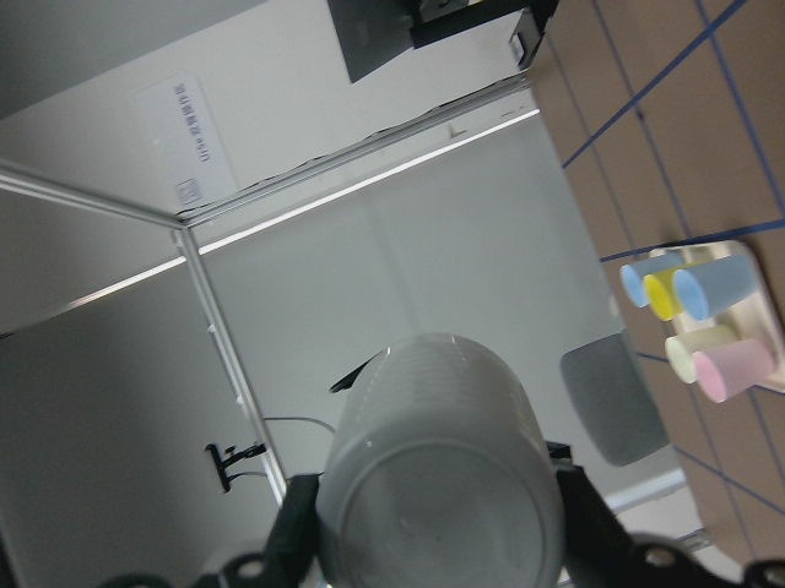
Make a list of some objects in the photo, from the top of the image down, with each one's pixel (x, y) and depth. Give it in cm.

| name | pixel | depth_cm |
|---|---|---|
| white paper sign | [182, 130] | 257.4 |
| aluminum frame | [12, 179] | 81.1 |
| blue cup | [632, 276] | 95.7 |
| yellow cup | [659, 287] | 86.2 |
| blue cup | [704, 290] | 73.1 |
| white tray | [754, 316] | 78.7 |
| pink cup | [724, 373] | 77.7 |
| black metal bracket | [221, 464] | 135.3 |

